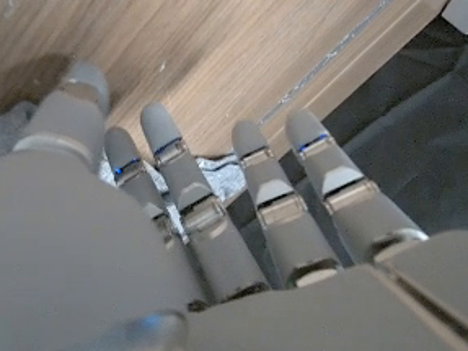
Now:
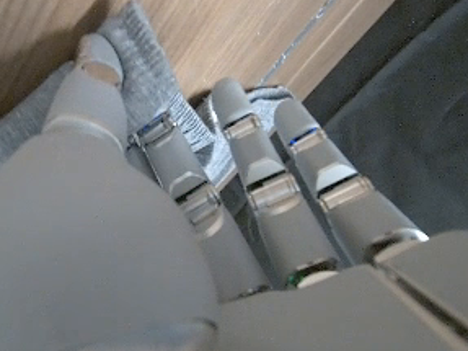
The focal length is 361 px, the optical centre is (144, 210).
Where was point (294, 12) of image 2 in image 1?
[260, 99]
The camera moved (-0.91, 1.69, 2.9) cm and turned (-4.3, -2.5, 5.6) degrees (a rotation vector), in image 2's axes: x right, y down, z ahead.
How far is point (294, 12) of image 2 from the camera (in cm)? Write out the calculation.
Match in image 1: (260, 99)
Lens distortion: small, but non-square pixels can throw off triangulation
Depth ≈ 28.1 cm
